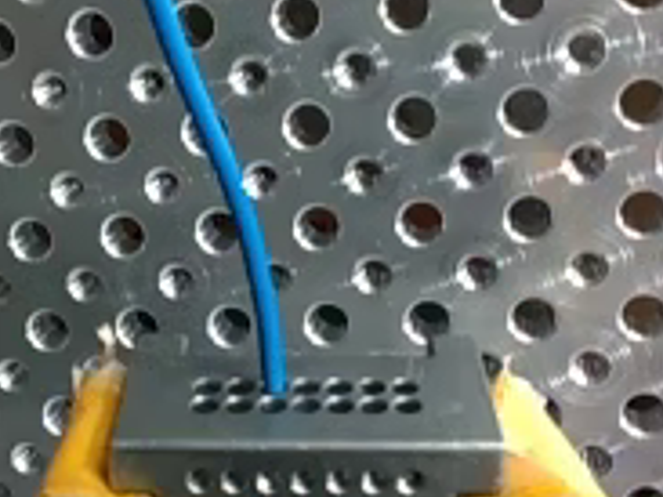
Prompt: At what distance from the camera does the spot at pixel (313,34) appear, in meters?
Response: 0.199 m

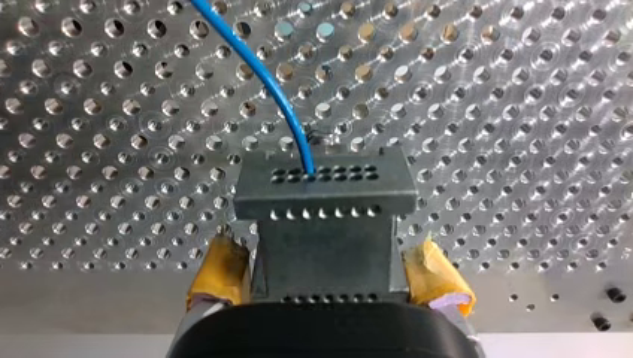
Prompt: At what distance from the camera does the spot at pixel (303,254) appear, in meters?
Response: 0.115 m

